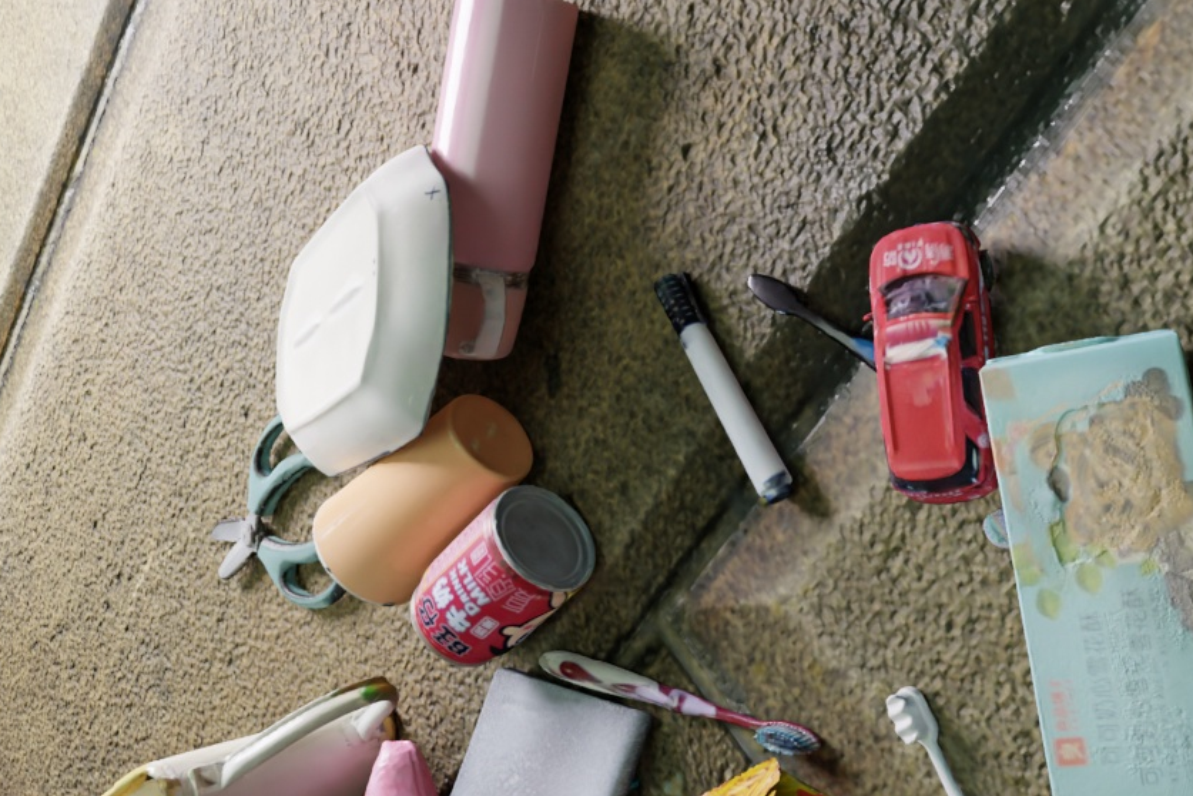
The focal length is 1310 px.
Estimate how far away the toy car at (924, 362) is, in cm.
54.9
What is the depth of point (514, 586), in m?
0.685
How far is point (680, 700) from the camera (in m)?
0.669
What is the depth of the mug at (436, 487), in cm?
75.1
